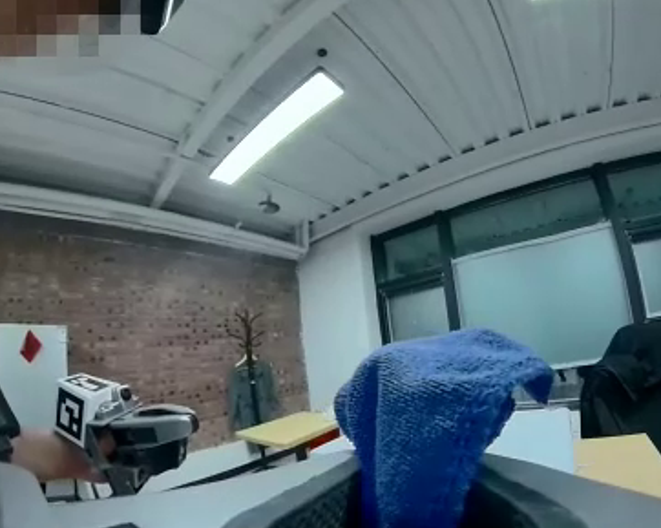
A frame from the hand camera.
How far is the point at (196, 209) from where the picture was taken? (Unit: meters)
3.285
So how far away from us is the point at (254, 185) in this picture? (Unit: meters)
2.995
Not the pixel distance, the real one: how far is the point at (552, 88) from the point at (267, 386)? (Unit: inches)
154.6
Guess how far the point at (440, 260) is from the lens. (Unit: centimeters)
296.7
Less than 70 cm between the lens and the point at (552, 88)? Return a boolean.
False
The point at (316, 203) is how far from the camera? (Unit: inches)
135.8
